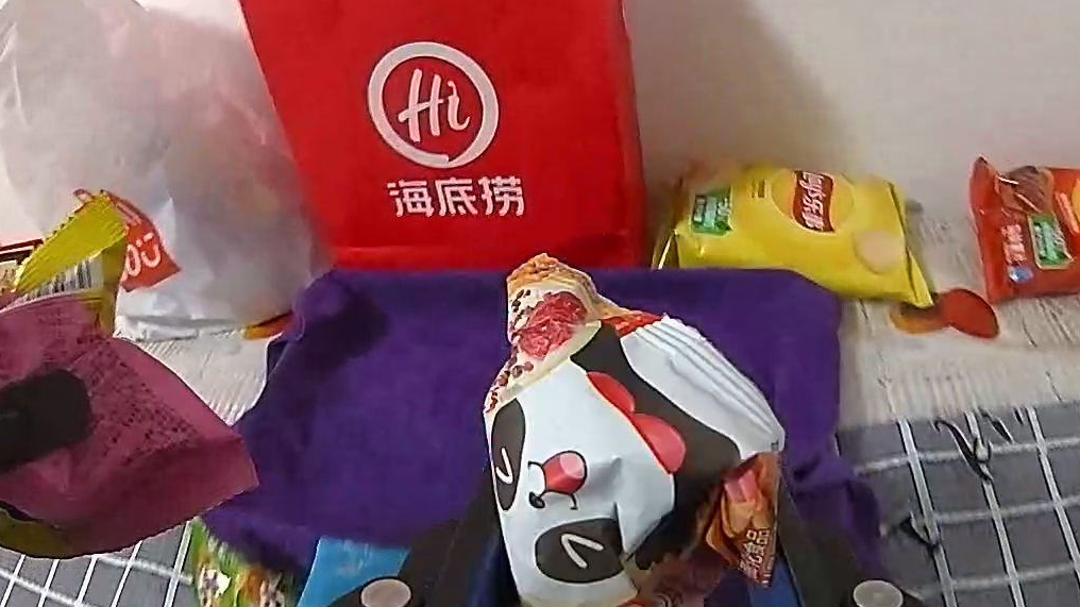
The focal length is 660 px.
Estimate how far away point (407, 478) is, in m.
0.348
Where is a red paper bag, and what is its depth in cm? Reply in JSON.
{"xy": [444, 46], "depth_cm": 33.6}
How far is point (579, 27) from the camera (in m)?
0.320
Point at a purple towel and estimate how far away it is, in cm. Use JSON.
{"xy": [361, 430], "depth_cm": 37.6}
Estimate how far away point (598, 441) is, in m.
0.087
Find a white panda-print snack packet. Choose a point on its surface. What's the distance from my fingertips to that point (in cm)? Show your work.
Where the fingertips would meet: pixel (637, 487), depth ≈ 12.9 cm
White panda-print snack packet: pixel (633, 449), depth ≈ 8.6 cm
Ahead = object depth - fingertip depth = 8.6 - 12.9 = -4.3 cm
Right of the fingertips ≈ -0.1 cm
Down from the fingertips ≈ -1.7 cm
Straight-line distance = sqrt(ahead^2 + right^2 + down^2) = sqrt((-4.3)^2 + (-0.1)^2 + (-1.7)^2) = 4.6 cm
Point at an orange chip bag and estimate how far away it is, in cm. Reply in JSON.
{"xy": [1052, 229], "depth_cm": 41.2}
